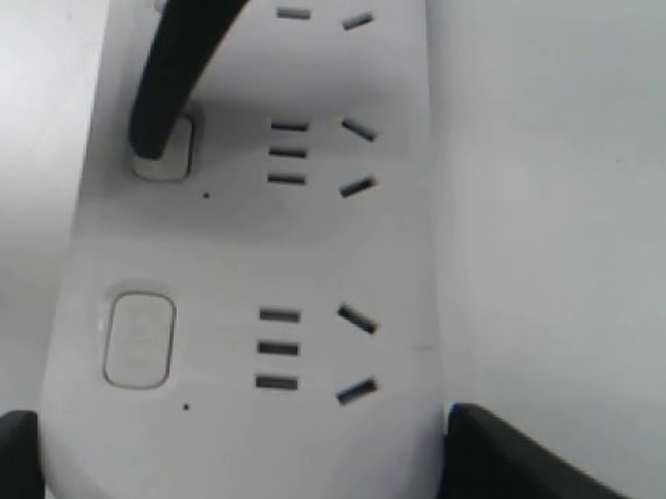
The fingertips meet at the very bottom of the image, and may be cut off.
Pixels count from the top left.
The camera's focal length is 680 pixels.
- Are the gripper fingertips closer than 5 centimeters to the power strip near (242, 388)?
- Yes
